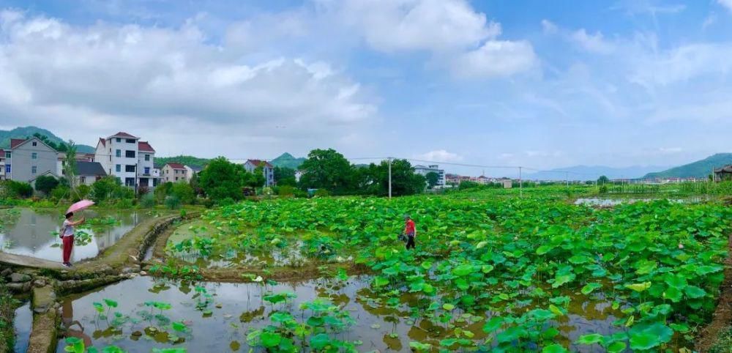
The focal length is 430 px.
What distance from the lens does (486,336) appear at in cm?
562

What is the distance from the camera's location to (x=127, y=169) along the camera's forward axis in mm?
46312

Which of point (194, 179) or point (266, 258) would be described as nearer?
point (266, 258)

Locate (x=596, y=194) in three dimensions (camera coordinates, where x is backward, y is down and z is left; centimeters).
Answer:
(-3919, 164, -2113)

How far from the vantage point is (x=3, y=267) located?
794 centimetres

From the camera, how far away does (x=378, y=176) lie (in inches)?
1735

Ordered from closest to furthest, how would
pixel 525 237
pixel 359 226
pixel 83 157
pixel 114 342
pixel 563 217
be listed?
pixel 114 342
pixel 525 237
pixel 359 226
pixel 563 217
pixel 83 157

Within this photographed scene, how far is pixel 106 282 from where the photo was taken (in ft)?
27.8

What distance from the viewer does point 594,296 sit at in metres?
7.09

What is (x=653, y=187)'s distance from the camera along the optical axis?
3894 cm

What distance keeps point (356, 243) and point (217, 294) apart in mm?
4824

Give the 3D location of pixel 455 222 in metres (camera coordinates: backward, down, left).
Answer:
(-15.38, 1.64, -3.22)

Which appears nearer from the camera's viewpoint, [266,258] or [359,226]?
[266,258]

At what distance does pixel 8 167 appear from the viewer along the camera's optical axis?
45.3m

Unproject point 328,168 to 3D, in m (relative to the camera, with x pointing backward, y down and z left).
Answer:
(-47.72, -0.94, 4.20)

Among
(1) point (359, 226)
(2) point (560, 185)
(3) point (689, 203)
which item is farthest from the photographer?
(2) point (560, 185)

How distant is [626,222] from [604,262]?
7.16 metres

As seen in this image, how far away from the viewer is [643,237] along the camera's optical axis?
26.4 ft

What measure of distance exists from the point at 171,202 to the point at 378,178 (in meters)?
21.7

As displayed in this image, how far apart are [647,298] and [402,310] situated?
3612 millimetres

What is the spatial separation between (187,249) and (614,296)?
9896 mm

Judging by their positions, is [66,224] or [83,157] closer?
[66,224]

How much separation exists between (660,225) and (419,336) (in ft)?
33.4
